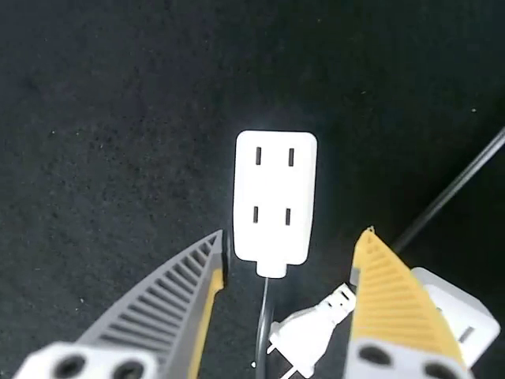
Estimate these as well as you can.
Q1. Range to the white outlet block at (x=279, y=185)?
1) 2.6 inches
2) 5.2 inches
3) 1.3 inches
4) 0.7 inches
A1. 2

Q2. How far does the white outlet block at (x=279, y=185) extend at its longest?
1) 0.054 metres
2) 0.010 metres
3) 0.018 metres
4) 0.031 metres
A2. 1

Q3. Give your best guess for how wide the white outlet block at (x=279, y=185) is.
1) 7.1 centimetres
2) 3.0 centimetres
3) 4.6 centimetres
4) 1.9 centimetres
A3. 2

